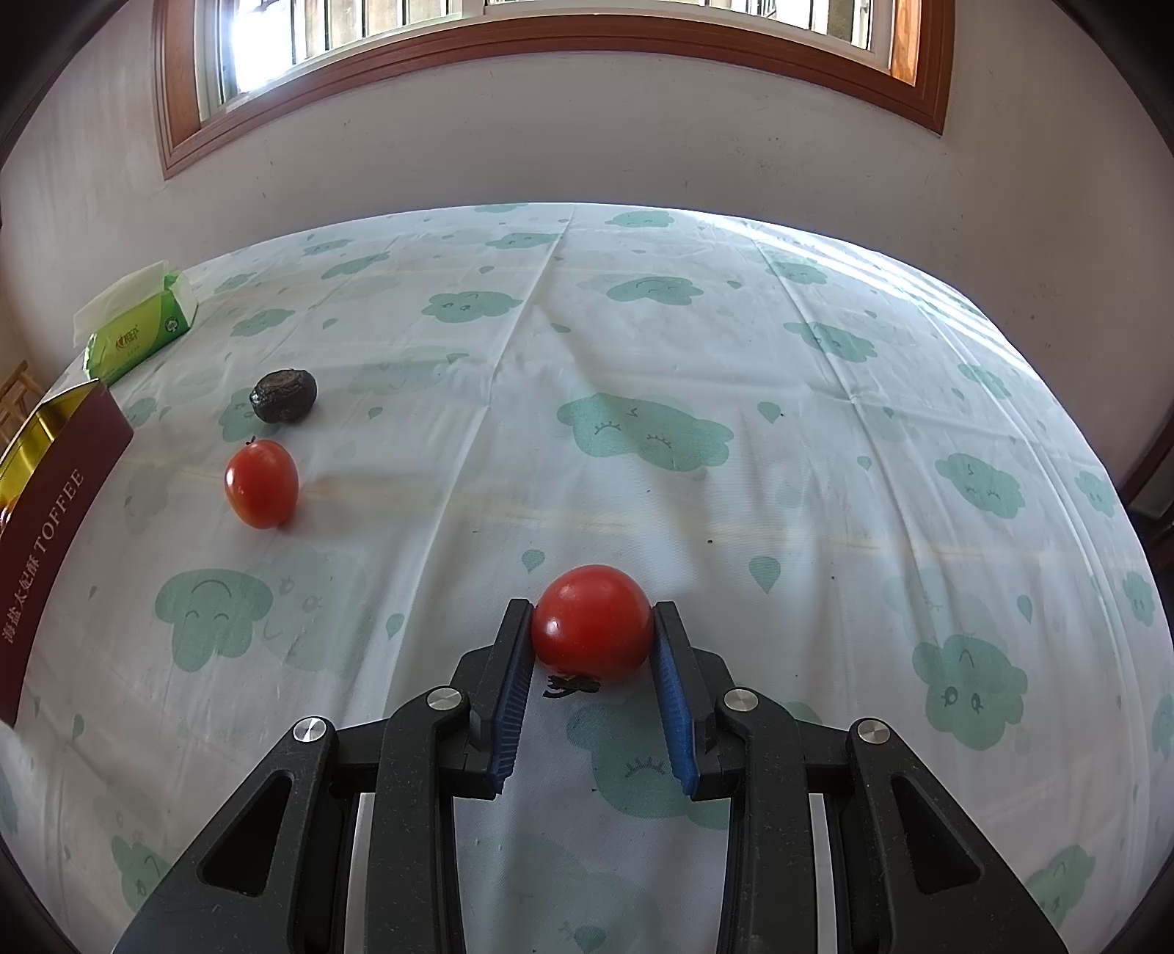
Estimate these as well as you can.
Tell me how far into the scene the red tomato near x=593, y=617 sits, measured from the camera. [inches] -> The camera sees the red tomato near x=593, y=617 at a depth of 4.0 inches.
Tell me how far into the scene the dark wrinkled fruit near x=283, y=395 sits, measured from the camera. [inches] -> The camera sees the dark wrinkled fruit near x=283, y=395 at a depth of 6.9 inches.
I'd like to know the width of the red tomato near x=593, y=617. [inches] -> The red tomato near x=593, y=617 is approximately 1.1 inches in width.
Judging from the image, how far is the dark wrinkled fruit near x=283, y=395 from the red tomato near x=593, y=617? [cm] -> Taking depth into account, the dark wrinkled fruit near x=283, y=395 and the red tomato near x=593, y=617 are 18.0 centimetres apart.
